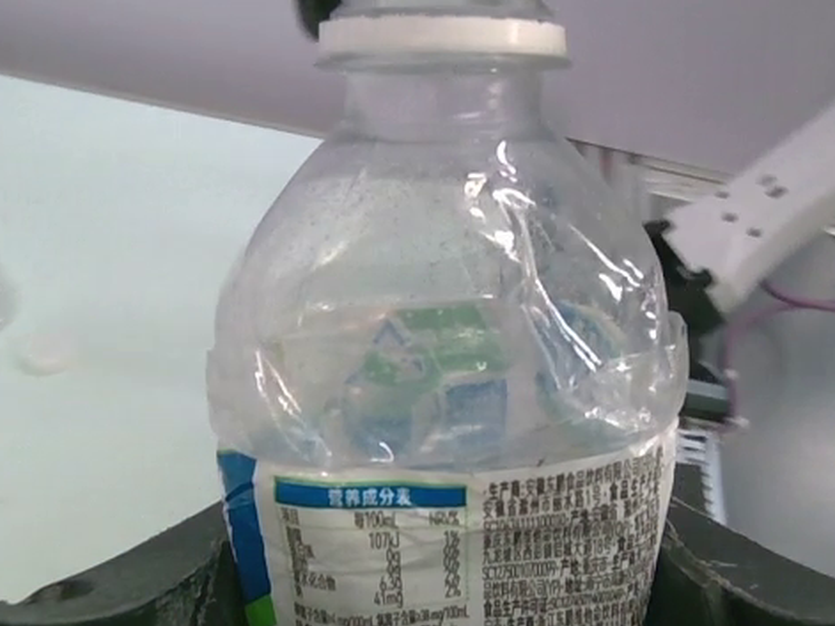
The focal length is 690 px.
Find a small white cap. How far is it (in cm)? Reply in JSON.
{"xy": [392, 34], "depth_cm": 8.2}
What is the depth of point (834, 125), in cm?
40.3
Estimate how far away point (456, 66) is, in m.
0.086
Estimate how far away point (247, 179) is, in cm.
62.9
